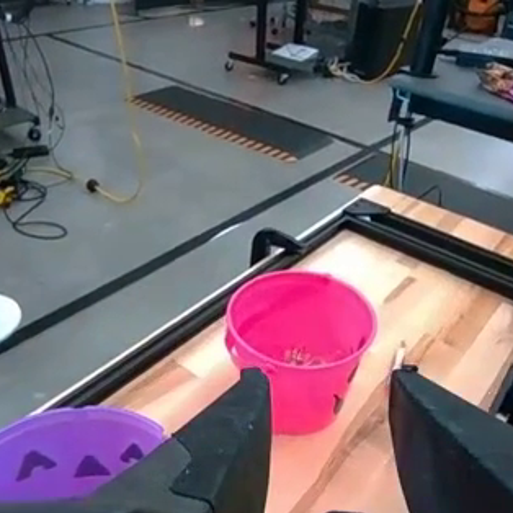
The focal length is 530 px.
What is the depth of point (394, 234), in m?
0.843
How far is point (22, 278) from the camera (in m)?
2.102
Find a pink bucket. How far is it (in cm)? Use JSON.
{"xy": [299, 316], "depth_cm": 59.4}
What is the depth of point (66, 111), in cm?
350.0
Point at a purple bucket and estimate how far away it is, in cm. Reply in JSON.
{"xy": [48, 458], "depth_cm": 39.5}
